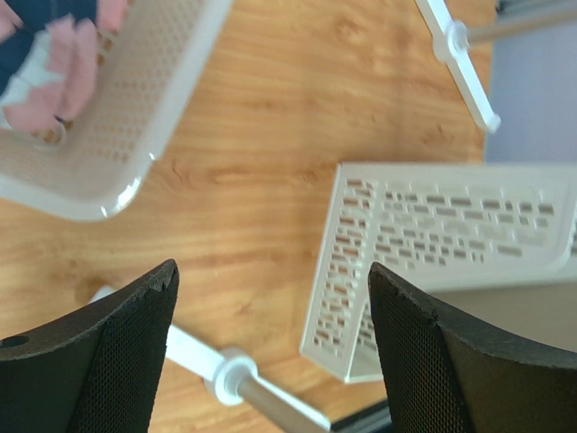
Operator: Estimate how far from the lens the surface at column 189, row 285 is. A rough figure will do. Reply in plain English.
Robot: Maybe 0.42 m.
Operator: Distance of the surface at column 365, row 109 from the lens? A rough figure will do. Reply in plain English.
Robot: The camera is 0.54 m from the surface at column 365, row 109.
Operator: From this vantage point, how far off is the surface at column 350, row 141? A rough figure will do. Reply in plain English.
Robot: Roughly 0.53 m from the viewpoint.
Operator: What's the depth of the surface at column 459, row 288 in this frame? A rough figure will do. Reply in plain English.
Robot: Looks like 0.45 m.
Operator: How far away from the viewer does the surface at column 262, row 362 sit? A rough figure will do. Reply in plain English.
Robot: Somewhere near 0.49 m.
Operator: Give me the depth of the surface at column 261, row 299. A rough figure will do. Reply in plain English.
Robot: The camera is 0.48 m from the surface at column 261, row 299.
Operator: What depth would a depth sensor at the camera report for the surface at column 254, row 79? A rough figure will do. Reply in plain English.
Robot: It's roughly 0.44 m from the lens.
